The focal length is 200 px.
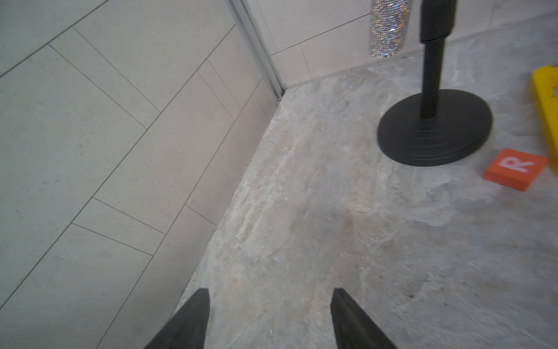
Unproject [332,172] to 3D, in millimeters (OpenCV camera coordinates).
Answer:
(93, -16, 294)

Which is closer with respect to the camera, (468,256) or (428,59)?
(468,256)

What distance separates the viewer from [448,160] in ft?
0.728

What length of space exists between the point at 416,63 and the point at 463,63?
0.196 feet

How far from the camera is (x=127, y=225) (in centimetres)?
30.8

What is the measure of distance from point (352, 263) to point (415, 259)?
0.059 meters

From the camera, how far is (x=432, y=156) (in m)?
0.232

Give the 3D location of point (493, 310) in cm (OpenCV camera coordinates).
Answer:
(17.4, 9.2, 15.1)

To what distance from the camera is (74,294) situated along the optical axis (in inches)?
10.28

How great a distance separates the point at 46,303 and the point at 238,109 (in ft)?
1.381

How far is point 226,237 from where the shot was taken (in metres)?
0.333

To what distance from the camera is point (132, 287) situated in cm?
31.0

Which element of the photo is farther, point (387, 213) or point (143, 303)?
point (143, 303)

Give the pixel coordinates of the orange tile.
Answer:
(516, 168)

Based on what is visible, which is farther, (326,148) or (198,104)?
(198,104)

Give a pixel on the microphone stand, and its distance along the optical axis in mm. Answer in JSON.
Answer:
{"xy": [434, 127], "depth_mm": 246}

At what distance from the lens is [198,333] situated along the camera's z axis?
80 mm

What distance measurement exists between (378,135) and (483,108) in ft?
0.357

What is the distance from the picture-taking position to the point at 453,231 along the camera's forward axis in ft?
0.617
